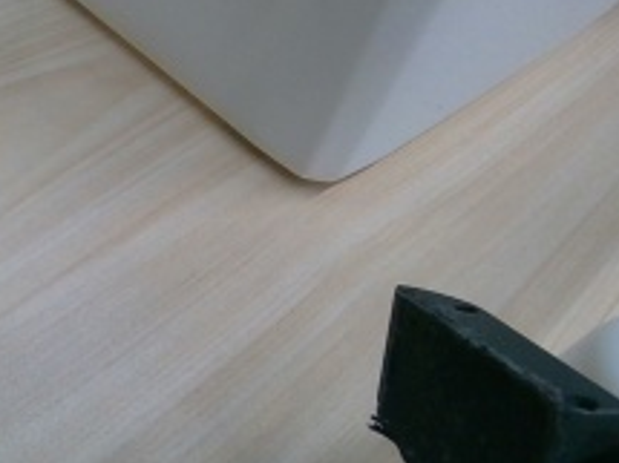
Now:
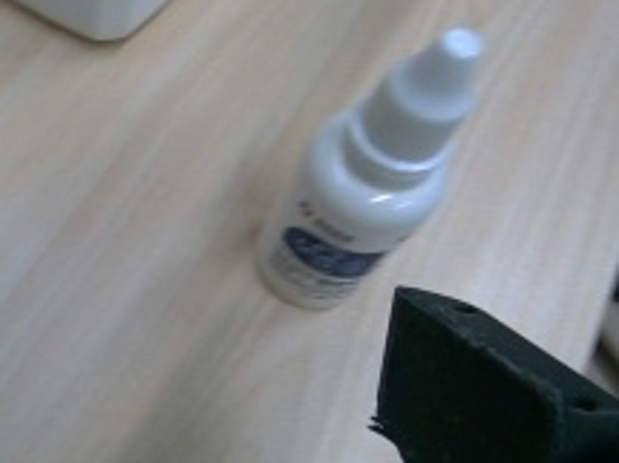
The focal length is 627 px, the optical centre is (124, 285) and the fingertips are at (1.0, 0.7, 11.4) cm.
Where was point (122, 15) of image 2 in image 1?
[341, 159]
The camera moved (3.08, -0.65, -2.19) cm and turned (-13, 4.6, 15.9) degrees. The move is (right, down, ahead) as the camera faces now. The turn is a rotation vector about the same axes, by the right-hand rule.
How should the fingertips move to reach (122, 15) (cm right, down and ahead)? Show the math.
In image 1: (341, 159)
Lens distortion: small
Without the rotation = (341, 159) rotated by (13, -4.6, -15.9) degrees = (237, -46)
Disparity in x = 237 - 122 = 115 px
Pixels from centre = 237 - 124 = 113 px
Depth = (focal length × move right - pixels from centre × move ahead) / disparity = (627 × 3.08 - 113 × (-2.19)) / 115 = (1931.16 - (-247.47)) / 115 = 2178.63 / 115 = 18.9 cm
Right of the camera = (x - centre x) × depth / focal length = (122 - 124) × 18.9 / 627 = -0.1 cm
Down from the camera = (y - centre y) × depth / focal length = (15 - 285) × 18.9 / 627 = -8.1 cm
Offset = (right, down, depth) - fingertips = (-0.1, -8.1, 18.9) - (1.0, 0.7, 11.4) = (-1.1, -8.8, 7.5) cm
Between the fingers? no
